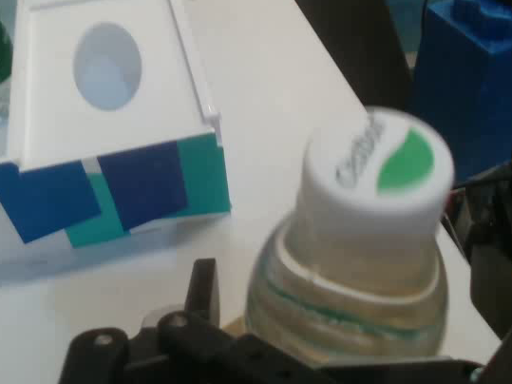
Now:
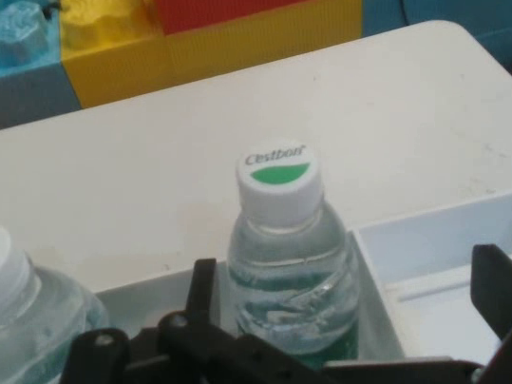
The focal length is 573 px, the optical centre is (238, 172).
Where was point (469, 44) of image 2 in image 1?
out of view
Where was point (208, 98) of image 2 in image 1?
out of view
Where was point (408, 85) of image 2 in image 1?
out of view
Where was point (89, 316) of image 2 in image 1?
out of view
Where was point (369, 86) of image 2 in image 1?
out of view
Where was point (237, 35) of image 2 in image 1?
out of view
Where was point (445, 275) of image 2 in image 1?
out of view
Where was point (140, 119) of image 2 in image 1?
out of view
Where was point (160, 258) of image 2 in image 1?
out of view
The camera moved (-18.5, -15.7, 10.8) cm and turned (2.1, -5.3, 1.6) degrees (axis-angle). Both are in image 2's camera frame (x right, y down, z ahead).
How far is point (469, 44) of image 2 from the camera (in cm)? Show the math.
Match in image 1: out of view, so can't triangulate
Depth ≈ 55.0 cm
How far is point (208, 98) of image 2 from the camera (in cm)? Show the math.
Match in image 1: out of view, so can't triangulate
Depth ≈ 54.7 cm
